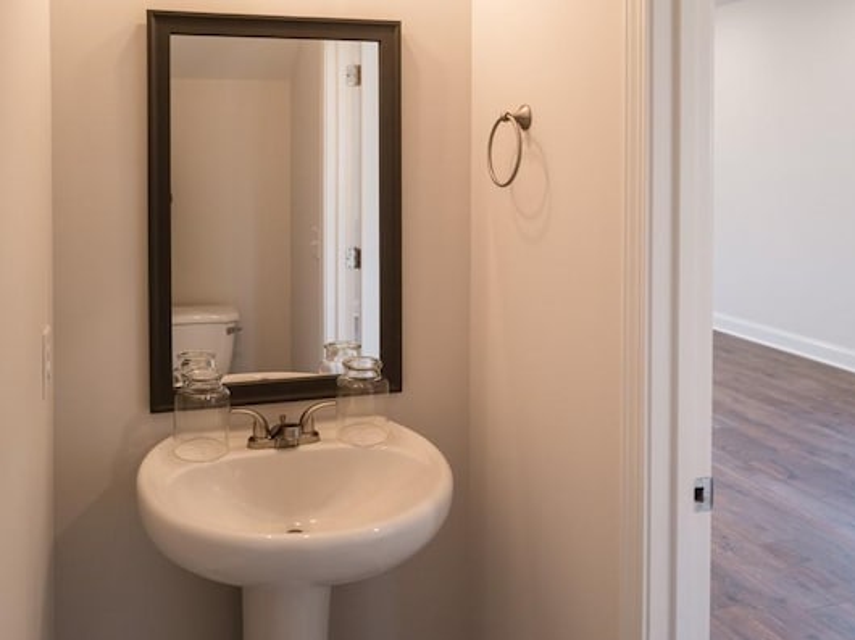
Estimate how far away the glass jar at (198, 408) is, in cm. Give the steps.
Edge pixels: (201, 368), (201, 462)
Real span ≈ 19.6 cm
Span in pixels = 462 − 368 = 94 px
Focal length ≈ 930 px
Depth = focal length × real span / span in pixels = 930 × 19.6 / 94 = 193.9 cm
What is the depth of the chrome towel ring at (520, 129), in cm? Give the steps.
Edge pixels: (521, 105), (499, 187)
Real span ≈ 17.4 cm
Span in pixels = √((521 − 499)² + (187 − 105)²) = 85 px
Depth = focal length × real span / span in pixels = 930 × 17.4 / 85 = 190.4 cm
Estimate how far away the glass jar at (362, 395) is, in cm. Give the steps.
Edge pixels: (362, 354), (361, 446)
Real span ≈ 20.4 cm
Span in pixels = √((362 − 361)² + (446 − 354)²) = 92 px
Depth = focal length × real span / span in pixels = 930 × 20.4 / 92 = 206.2 cm
